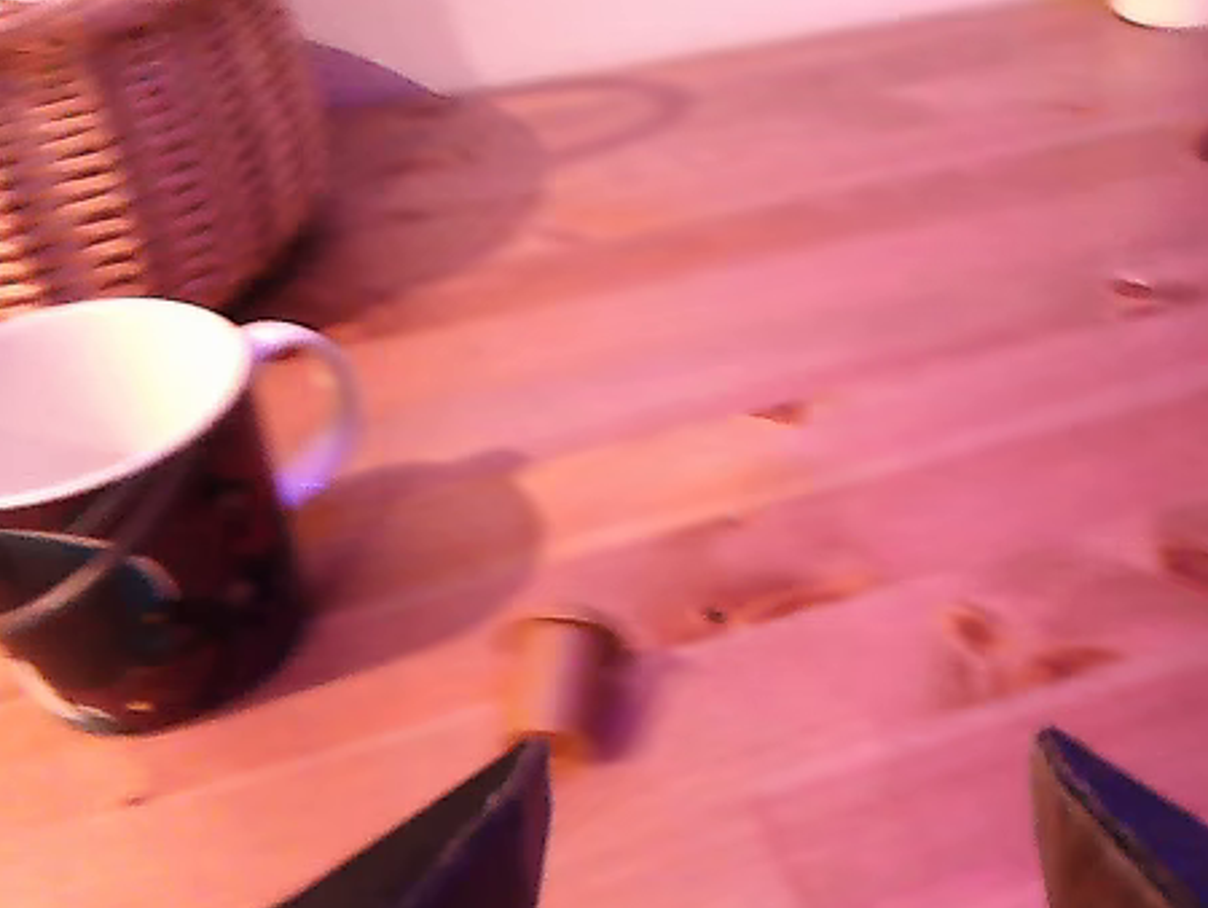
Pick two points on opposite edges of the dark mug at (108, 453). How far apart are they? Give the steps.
True size ~ 9.9 cm
Edge pixels: (55, 710), (141, 300)
Size in the image = sqrt((141 - 55)**2 + (710 - 300)**2) = 419 px
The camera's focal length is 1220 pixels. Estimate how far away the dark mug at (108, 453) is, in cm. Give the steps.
Depth = focal length * true size / size in the image = 1220 * 9.9 / 419 = 28.8 cm
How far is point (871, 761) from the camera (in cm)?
27.9
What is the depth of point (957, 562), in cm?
32.9
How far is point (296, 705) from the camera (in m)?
0.300
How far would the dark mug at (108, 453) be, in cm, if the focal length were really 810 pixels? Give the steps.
Depth = focal length * true size / size in the image = 810 * 9.9 / 419 = 19.1 cm
